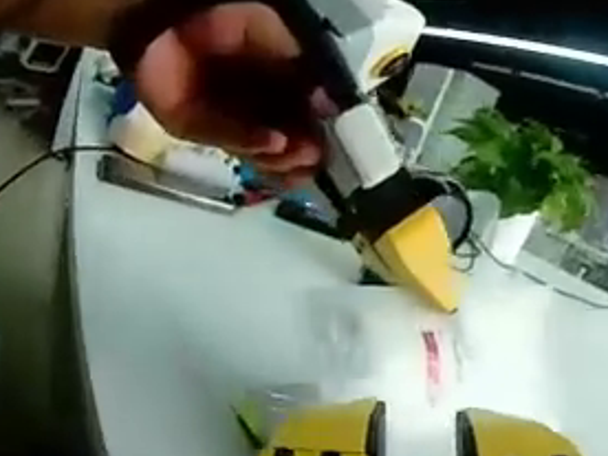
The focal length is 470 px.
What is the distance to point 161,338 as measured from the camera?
10.27 inches

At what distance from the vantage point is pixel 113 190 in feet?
1.506

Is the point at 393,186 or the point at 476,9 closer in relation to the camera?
the point at 393,186

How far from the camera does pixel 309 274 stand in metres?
0.458

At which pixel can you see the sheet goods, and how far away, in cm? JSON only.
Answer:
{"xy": [388, 366], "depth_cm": 18.5}

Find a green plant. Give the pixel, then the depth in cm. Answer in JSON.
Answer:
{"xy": [527, 168], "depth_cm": 86.4}

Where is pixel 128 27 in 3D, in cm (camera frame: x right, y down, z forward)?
(-9.2, -9.3, 20.4)

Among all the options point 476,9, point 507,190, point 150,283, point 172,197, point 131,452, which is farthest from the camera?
point 476,9

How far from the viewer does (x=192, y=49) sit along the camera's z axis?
0.207 metres

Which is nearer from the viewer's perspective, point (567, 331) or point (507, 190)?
point (567, 331)

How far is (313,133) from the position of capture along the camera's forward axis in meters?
0.197

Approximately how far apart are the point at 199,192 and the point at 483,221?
0.687 meters

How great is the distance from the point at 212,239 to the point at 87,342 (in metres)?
0.233

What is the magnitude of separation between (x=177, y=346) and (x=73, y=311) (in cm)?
6.8

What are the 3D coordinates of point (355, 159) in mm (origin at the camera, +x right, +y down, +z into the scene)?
(20, -27, 184)

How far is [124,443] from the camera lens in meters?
0.172

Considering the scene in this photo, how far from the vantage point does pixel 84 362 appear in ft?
0.694

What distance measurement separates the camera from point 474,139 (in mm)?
934

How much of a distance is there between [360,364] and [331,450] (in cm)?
9.4
